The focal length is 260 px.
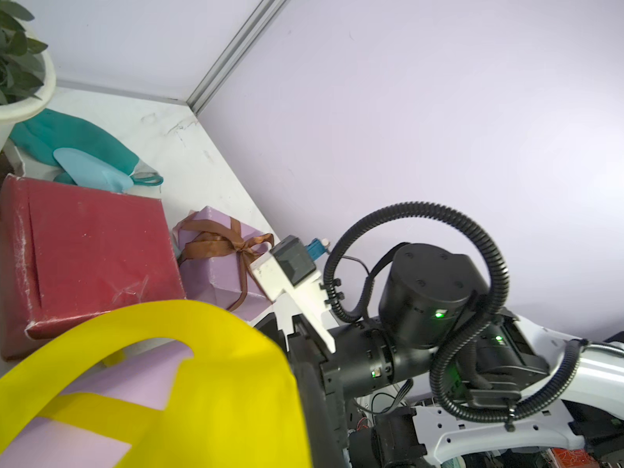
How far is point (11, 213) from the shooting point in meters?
0.208

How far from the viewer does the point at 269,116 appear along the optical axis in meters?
0.661

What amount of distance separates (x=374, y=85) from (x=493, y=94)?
0.232 m

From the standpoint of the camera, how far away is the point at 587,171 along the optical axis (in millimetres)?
529

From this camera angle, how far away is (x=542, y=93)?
510 millimetres

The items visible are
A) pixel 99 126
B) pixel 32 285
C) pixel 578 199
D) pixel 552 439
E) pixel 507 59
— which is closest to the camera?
pixel 32 285

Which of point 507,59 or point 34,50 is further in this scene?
point 507,59

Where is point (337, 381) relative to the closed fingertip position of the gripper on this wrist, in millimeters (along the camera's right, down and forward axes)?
(22, 52, 100)

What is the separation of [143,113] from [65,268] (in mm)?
393

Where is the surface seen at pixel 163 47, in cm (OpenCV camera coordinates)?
(-28.7, -33.7, 49.0)

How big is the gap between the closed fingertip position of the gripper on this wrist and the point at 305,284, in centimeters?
12.1

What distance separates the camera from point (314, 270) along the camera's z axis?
21.6 cm

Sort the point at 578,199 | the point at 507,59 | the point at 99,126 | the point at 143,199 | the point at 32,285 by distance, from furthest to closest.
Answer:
the point at 578,199
the point at 507,59
the point at 99,126
the point at 143,199
the point at 32,285

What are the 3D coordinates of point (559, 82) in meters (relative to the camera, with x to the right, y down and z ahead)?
(0.454, -0.261, 0.500)

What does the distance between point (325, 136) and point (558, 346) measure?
538mm

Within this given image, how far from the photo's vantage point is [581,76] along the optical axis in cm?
48.9

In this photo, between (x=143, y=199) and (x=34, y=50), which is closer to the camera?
(x=34, y=50)

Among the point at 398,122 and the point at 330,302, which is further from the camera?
the point at 398,122

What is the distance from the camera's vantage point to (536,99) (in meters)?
0.515

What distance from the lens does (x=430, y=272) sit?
0.689ft

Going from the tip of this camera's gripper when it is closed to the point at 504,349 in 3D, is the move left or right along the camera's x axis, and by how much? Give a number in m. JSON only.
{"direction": "right", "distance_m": 0.175}

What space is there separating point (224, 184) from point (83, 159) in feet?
0.923

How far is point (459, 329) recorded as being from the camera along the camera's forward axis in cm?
21.8

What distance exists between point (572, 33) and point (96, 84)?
0.847 meters

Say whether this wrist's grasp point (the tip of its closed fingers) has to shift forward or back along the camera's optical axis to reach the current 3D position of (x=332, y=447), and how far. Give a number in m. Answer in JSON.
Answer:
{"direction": "back", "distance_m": 0.033}

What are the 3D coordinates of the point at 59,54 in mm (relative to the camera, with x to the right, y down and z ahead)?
(-379, -252, 373)

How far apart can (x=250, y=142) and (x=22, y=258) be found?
560 millimetres
